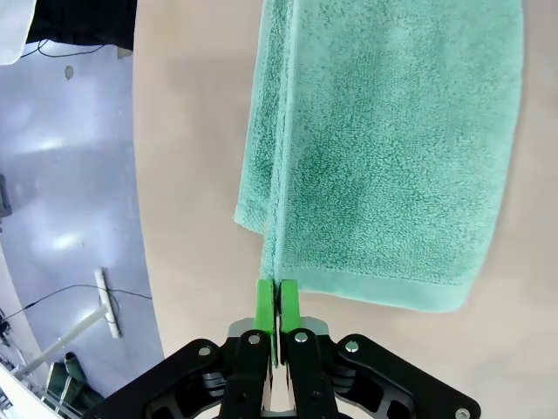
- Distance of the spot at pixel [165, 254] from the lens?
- 25.8 cm
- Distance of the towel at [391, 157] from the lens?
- 17.1 cm
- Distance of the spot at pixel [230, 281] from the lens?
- 24.4 cm
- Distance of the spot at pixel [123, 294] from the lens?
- 165.5 cm
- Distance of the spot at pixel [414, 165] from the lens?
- 16.9 cm
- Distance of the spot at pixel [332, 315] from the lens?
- 22.5 cm
